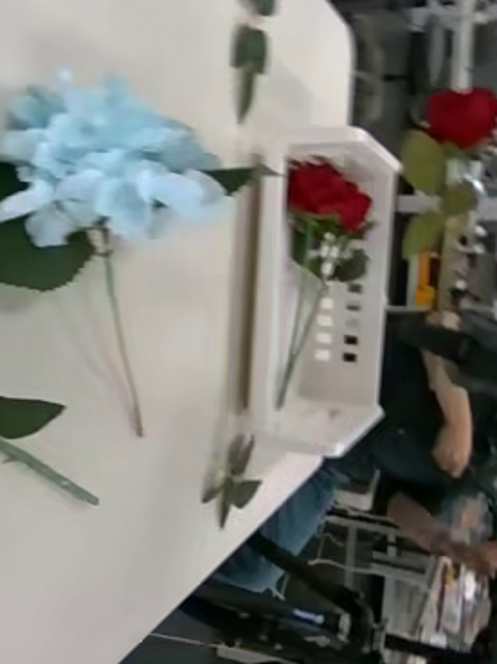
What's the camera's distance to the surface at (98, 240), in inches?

Around 21 in

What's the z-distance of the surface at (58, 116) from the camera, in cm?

Around 39 cm

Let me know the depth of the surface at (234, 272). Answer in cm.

Around 78 cm

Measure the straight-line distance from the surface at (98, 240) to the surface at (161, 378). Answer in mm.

Around 165 mm

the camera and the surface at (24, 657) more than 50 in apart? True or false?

False

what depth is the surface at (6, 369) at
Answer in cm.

Around 45 cm

